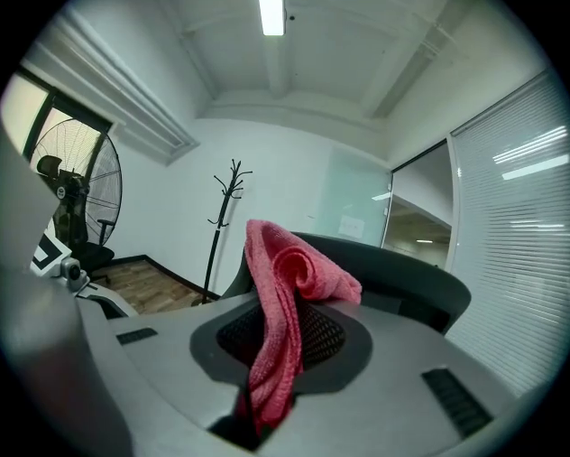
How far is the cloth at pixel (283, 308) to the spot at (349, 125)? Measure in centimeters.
Approximately 242.2cm.
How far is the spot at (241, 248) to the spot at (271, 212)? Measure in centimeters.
Approximately 56.1cm.
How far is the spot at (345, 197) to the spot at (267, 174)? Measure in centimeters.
Approximately 97.6cm.
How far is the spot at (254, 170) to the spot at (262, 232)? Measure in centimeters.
Approximately 168.3cm.
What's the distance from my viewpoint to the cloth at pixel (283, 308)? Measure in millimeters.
Estimated at 77mm.
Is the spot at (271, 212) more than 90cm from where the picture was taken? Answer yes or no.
Yes.
